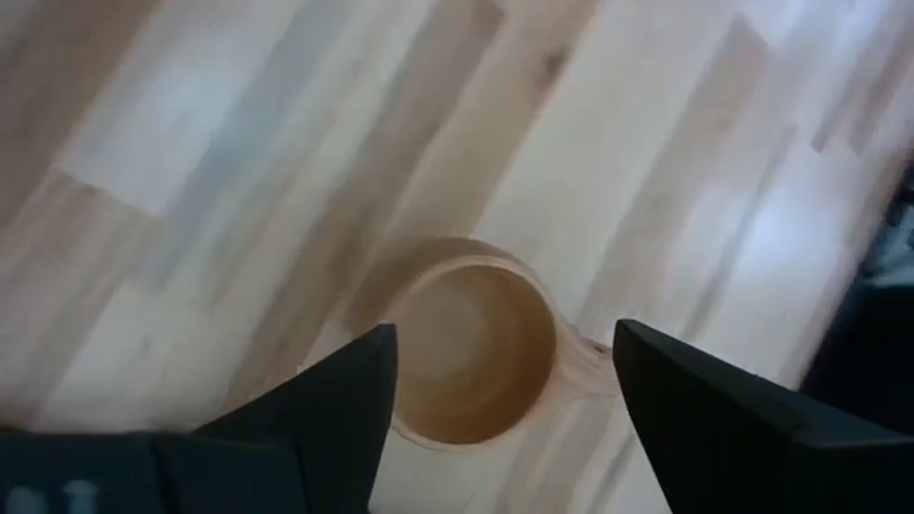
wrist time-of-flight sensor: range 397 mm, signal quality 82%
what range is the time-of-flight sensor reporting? the time-of-flight sensor is reporting a range of 397 mm.
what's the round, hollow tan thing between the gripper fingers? a cup with a handle
The wooden cup near 471,343 - up or down from the tool axis in the wrist image? Reply in plain English. Down in the wrist-cam view.
sideways offset the wooden cup near 471,343 vs gripper
Measure in cm. Reply in plain English. It's 0.5 cm to the left.
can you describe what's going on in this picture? a gripper with two dark fingers is positioned around a tan cup, seen from above. the cup looks empty and sits on a wooden surface made of light and darker strips. there's a dark area at the right edge.
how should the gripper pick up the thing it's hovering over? center the fingers around it, close gently on its sides, and keep it upright while lifting.
Along the gripper's axis, how far is the wooden cup near 471,343 ahead of the jaws? Measure in cm. Reply in plain English. Still 14.0 cm.
